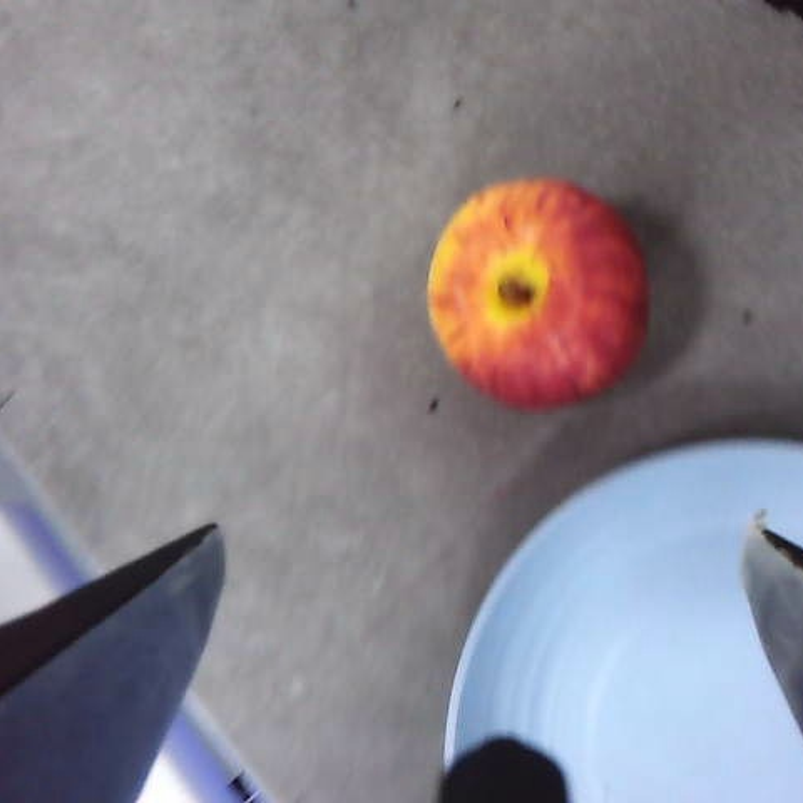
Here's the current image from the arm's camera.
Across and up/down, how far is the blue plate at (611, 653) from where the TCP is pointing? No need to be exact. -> right by 0.04m, down by 0.10m
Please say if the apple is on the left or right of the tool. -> right
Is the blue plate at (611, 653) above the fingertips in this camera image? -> no
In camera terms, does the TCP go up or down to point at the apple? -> up
